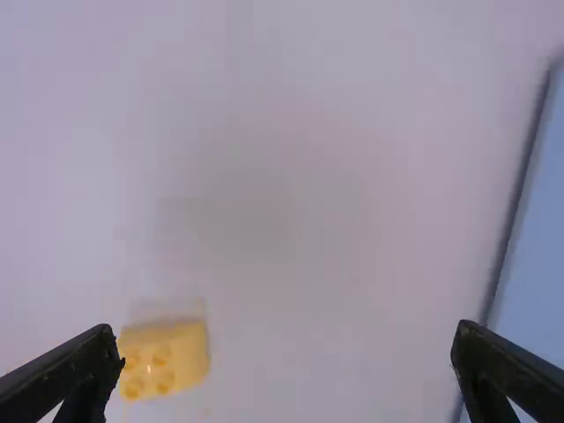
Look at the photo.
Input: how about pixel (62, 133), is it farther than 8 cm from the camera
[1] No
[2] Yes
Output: [2] Yes
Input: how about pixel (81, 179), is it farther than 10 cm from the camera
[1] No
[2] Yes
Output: [2] Yes
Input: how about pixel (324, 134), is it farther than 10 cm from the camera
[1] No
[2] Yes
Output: [2] Yes
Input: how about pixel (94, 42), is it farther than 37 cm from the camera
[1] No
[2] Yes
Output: [1] No
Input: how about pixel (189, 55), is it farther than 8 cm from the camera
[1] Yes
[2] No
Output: [1] Yes
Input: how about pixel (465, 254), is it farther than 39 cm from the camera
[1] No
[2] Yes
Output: [1] No
